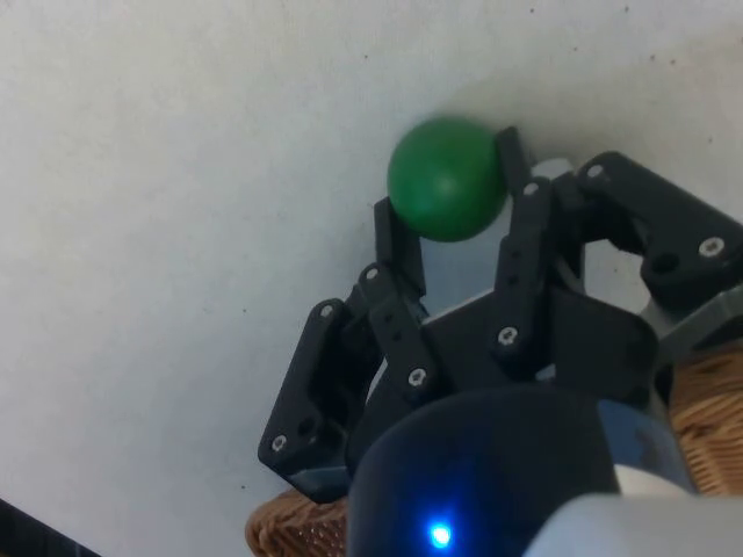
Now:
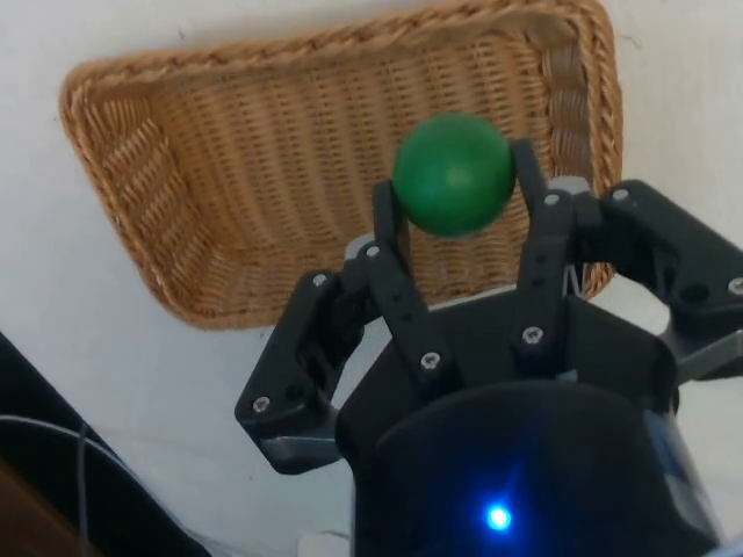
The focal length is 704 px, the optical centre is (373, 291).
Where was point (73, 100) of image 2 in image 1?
[261, 537]
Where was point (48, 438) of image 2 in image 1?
out of view
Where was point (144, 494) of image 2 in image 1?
out of view
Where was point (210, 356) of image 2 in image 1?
out of view
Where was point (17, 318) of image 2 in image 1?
out of view
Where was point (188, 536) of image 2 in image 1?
out of view
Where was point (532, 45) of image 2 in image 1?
out of view
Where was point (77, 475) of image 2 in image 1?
out of view
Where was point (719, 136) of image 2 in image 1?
out of view
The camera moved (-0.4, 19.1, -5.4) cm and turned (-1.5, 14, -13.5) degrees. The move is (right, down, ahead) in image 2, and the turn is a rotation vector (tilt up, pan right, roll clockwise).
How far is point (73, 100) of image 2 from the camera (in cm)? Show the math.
In image 1: (261, 537)
Lens distortion: small
With the camera's turn undone = (261, 537) rotated by (1.5, -14, 13.5) degrees = (19, 480)
Disparity in y = 480 − 100 = 380 px
Pixels from centre = 480 − 291 = 189 px
Depth = (focal length × move down − pixels from centre × move ahead) / disparity = (704 × 19.1 − 189 × (-5.4)) / 380 = (13446.4 − (-1020.6)) / 380 = 14467 / 380 = 38.1 cm
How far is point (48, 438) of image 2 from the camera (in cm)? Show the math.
In image 1: out of view, so can't triangulate
Depth ≈ 81.4 cm
